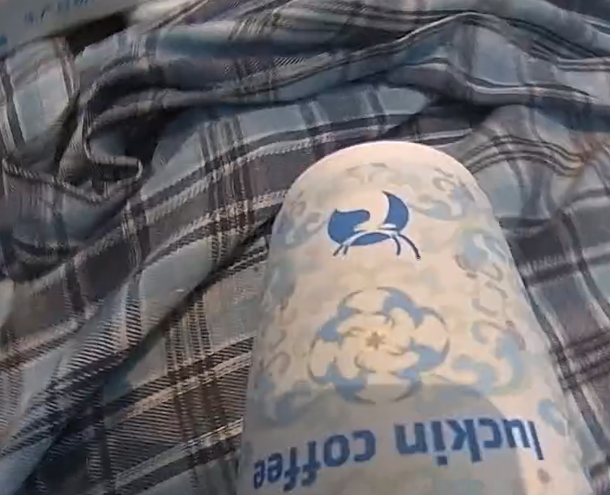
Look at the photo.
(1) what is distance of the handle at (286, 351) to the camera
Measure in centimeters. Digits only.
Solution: no handle in view
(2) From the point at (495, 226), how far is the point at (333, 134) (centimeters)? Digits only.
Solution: 9.6
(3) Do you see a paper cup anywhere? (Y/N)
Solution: Y
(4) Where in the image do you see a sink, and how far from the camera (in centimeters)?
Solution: not in view
